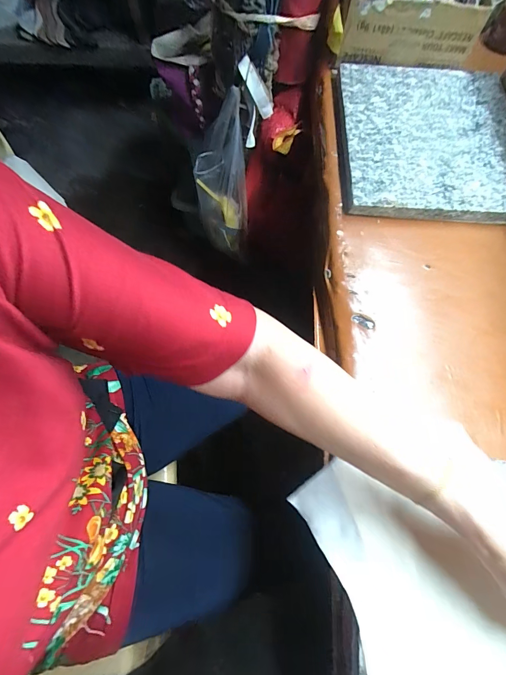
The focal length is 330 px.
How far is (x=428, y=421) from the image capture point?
343 millimetres

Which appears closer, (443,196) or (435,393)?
(435,393)

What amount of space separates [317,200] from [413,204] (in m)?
0.293

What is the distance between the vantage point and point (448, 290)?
1.359 ft

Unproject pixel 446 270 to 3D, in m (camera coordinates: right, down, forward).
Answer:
(0.246, -0.085, 0.423)

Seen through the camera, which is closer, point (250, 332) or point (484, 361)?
point (250, 332)

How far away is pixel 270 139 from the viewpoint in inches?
24.88

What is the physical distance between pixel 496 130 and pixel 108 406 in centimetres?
65.6

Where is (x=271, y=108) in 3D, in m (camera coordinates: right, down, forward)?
(0.036, -0.430, 0.632)

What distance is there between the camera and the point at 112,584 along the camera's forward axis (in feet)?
1.271

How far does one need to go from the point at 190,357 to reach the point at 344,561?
0.740ft

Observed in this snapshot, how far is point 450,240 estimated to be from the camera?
17.22 inches

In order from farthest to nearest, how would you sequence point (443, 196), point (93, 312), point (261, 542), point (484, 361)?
point (261, 542) → point (443, 196) → point (484, 361) → point (93, 312)

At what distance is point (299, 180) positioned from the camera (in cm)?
68.4

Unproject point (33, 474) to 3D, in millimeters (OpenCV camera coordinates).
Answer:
(-138, 86, 212)

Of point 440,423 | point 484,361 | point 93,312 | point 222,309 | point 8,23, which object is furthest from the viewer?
point 8,23

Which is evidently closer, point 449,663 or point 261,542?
point 449,663

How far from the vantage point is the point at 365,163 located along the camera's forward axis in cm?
46.0

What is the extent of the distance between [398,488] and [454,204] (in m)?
0.379

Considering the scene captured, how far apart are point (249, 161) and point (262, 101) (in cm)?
11.3

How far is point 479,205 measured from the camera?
43.8cm

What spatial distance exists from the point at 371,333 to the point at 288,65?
1.716 feet

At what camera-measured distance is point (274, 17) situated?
0.514 meters
